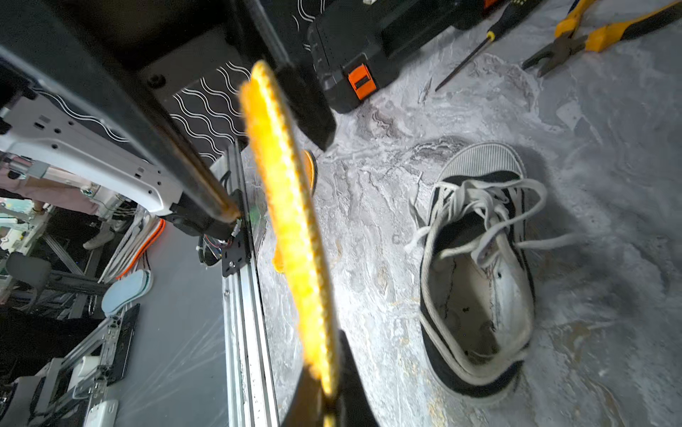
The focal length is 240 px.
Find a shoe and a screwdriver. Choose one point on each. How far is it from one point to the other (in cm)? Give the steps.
Shoe: at (477, 294), depth: about 23.2 cm
Screwdriver: at (498, 30), depth: about 35.0 cm
Gap in the image plane: about 33.9 cm
Depth gap = 35.0 - 23.2 = 11.8 cm
Straight-line distance = sqrt(gap in the image plane^2 + depth gap^2) = sqrt(33.9^2 + 11.8^2) = 35.9 cm
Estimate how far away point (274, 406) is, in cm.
31.9
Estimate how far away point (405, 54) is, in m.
0.41
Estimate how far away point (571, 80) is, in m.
0.28
